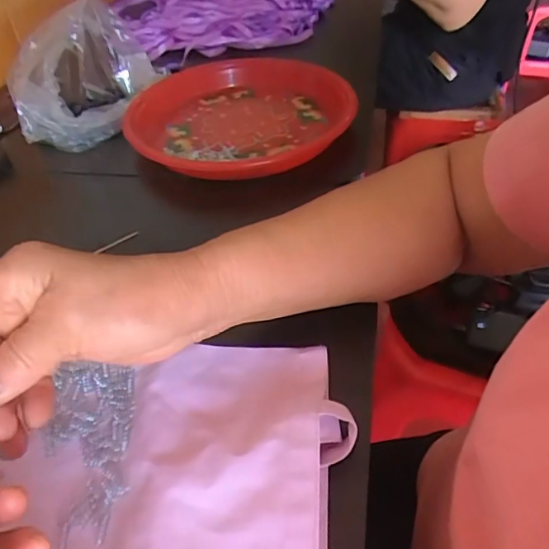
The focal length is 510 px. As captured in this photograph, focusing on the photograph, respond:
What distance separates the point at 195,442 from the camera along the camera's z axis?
27.6 centimetres

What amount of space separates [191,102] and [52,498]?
0.446m

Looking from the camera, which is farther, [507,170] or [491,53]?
[491,53]

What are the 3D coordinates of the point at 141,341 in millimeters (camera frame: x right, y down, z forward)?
(-62, 31, 241)

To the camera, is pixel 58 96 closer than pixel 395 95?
Yes

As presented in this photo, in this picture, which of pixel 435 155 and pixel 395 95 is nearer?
pixel 435 155

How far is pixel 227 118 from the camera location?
57.1 centimetres

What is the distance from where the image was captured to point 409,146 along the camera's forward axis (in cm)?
120.9

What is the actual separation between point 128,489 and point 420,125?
108.3 centimetres

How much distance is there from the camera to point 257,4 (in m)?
0.752

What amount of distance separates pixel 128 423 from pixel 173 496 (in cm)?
6.1

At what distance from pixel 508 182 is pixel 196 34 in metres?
0.571

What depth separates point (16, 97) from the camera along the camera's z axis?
0.490 metres

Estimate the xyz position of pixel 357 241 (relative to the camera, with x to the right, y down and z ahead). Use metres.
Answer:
(0.050, -0.020, 0.307)

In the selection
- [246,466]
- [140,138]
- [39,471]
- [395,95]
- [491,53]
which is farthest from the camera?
[395,95]

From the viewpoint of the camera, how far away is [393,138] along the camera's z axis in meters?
1.178

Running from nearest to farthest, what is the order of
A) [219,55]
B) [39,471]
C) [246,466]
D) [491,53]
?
[246,466], [39,471], [219,55], [491,53]

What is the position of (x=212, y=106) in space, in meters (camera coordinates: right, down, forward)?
(-0.072, -0.195, 0.589)

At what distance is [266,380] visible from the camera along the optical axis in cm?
31.3

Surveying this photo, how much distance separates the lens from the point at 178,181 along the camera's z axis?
49.9 centimetres

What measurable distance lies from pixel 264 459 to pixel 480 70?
101.0 centimetres

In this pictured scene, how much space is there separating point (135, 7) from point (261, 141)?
60.7 cm

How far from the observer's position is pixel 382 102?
1.159m
